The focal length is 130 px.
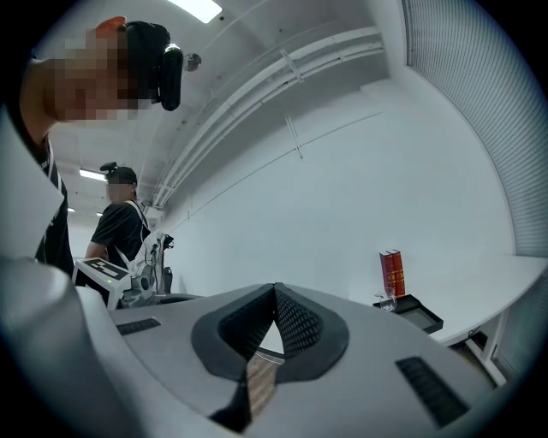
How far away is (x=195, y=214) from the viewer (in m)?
2.185

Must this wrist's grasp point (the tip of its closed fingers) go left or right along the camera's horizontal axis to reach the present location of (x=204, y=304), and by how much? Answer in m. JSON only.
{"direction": "left", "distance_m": 0.032}

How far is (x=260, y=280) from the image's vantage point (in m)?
1.231

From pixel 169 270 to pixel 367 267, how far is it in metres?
3.309

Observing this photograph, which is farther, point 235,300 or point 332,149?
point 332,149

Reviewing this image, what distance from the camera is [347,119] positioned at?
933 millimetres

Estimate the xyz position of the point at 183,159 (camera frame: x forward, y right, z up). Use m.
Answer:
(1.638, -1.389, 0.921)

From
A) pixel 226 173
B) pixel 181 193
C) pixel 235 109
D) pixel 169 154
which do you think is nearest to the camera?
pixel 235 109

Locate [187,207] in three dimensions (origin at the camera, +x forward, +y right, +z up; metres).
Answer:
(2.461, -1.872, 0.262)

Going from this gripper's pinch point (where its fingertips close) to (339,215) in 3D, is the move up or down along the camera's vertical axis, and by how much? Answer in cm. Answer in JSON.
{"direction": "up", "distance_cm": 8.7}

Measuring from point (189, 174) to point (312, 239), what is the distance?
10.167 feet

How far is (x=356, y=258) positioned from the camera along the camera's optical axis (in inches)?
31.84

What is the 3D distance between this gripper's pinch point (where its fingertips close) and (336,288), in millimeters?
992

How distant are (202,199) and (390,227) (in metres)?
2.526

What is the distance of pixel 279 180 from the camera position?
1.257 meters

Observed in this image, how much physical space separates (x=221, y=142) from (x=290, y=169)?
165.0cm

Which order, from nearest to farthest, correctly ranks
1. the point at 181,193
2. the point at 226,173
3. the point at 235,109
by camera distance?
the point at 235,109 < the point at 226,173 < the point at 181,193

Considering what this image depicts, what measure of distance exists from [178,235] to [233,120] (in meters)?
2.697

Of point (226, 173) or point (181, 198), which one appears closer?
point (226, 173)

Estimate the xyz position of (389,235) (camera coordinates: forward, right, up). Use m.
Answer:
(0.708, 0.776, -0.109)

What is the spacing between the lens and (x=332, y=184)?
0.971 m

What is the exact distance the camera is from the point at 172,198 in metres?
3.148

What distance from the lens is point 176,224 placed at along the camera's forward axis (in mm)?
2742

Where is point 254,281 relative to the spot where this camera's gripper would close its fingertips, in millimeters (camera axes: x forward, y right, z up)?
(1166, -201, -589)

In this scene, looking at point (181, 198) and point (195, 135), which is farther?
point (181, 198)

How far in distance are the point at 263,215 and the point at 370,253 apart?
0.993m

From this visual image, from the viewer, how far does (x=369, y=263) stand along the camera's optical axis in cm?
75.6
